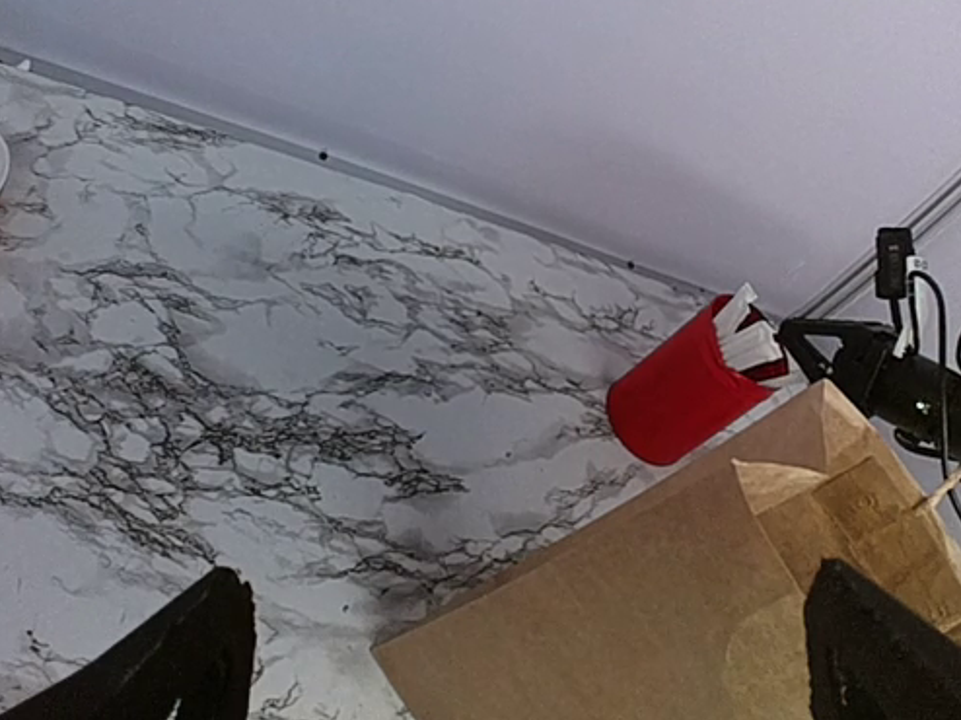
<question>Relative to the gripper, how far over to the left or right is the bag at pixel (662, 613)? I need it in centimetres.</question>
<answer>5.1 to the right</answer>
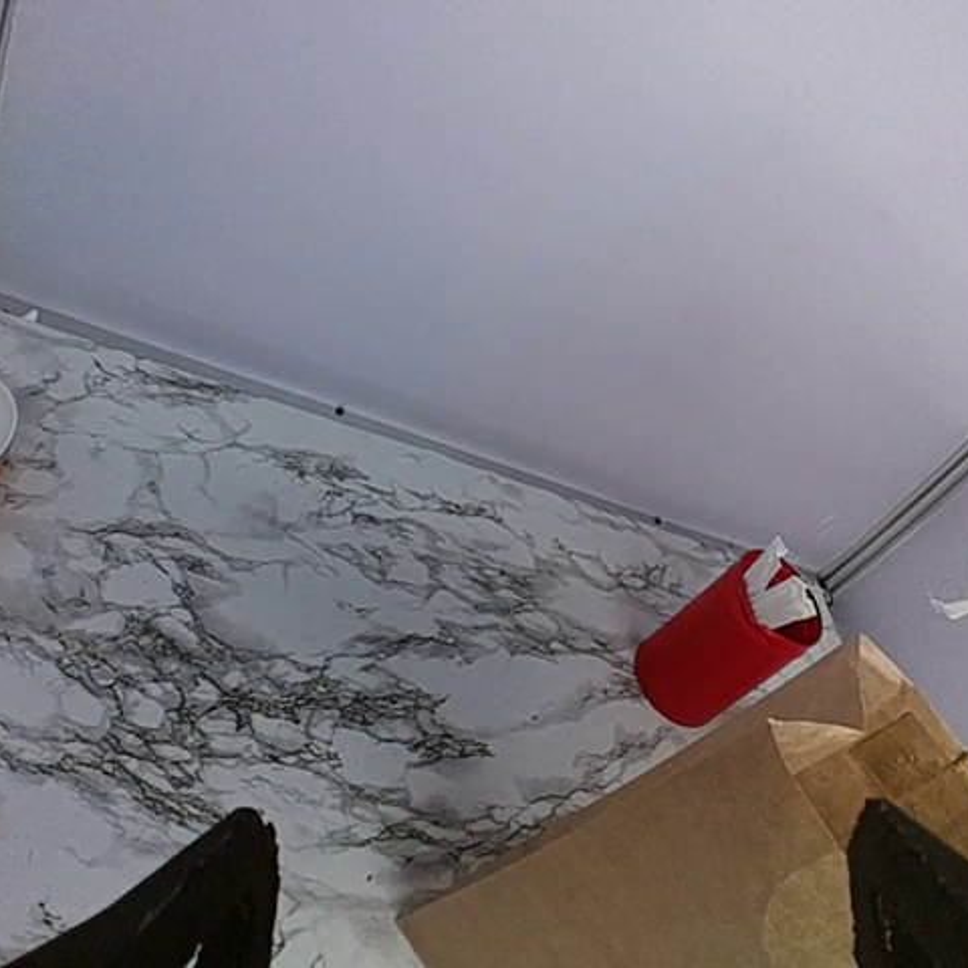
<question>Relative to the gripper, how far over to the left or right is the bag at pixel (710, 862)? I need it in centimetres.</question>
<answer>5.4 to the right</answer>
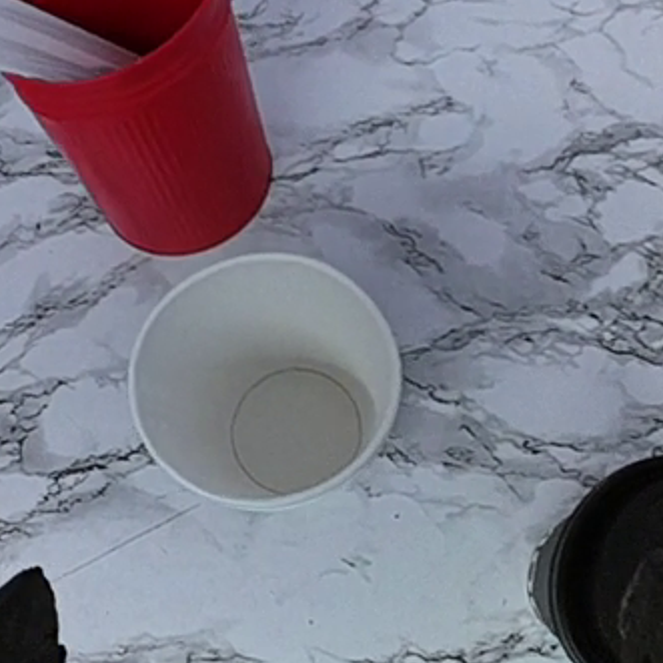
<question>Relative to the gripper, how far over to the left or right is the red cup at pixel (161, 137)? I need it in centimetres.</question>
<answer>7.4 to the left</answer>
